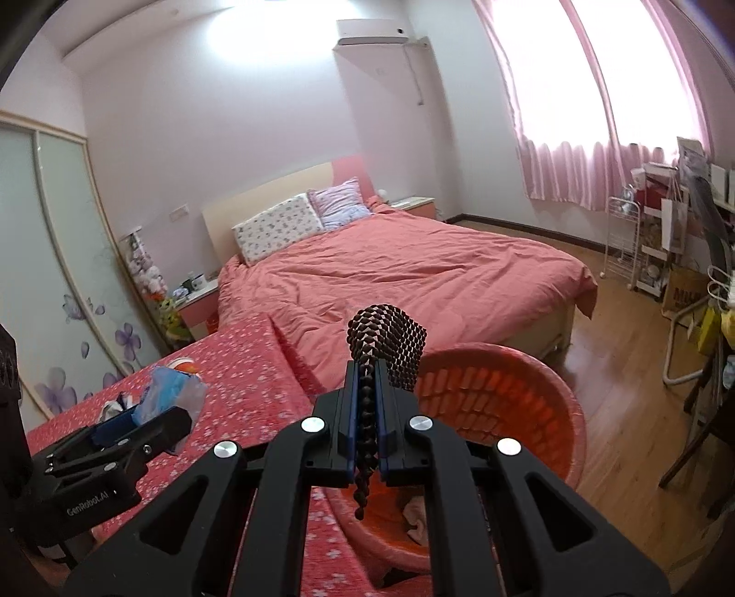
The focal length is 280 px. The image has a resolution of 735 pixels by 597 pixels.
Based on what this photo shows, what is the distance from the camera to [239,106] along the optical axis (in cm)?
179.4

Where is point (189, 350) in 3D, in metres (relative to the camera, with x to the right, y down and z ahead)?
(-0.395, 0.112, 0.529)

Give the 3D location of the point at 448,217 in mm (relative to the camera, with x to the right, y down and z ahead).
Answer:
(911, -922, 3028)

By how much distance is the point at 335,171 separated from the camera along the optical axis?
2.277m

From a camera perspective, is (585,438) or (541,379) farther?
(541,379)

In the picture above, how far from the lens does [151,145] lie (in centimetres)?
156.7

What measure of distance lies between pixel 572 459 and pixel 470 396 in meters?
0.201

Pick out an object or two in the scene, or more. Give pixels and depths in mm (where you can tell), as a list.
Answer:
- black mesh wrapper (386,343)
- wood floor (619,413)
- orange basket (505,404): 331 mm

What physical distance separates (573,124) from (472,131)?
1.154m

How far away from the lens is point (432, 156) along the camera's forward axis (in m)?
2.702

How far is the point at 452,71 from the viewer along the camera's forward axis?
2089mm

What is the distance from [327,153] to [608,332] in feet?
8.120

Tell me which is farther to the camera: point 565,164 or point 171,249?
point 171,249

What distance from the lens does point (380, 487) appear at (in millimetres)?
343

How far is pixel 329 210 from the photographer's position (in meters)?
2.206

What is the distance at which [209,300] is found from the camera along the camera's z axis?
6.172 feet

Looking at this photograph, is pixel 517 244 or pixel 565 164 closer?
pixel 517 244

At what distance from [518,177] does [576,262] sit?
5.572 feet
